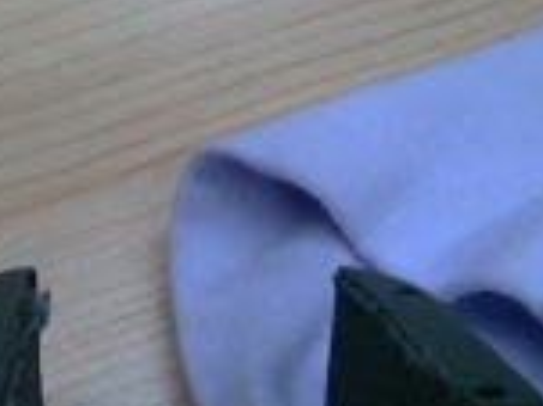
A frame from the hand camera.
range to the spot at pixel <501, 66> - 17 centimetres
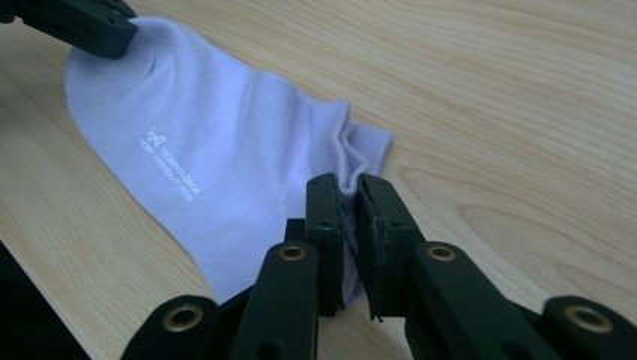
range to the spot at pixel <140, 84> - 16 centimetres
